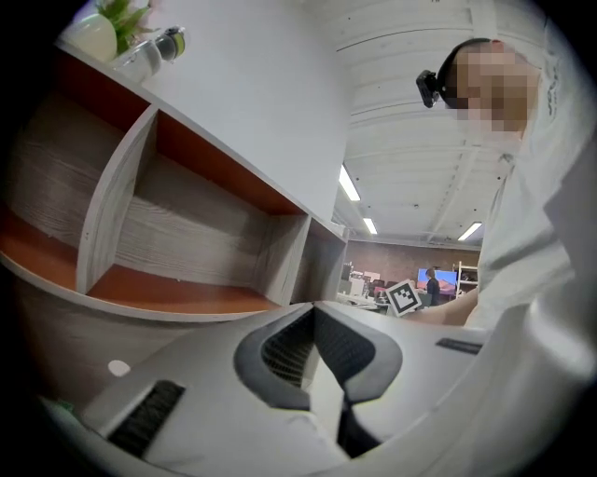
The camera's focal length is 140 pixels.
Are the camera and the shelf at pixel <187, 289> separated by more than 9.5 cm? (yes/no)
yes
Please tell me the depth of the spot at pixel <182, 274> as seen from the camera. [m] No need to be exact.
~0.22 m
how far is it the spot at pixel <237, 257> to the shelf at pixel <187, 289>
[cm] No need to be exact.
~14 cm
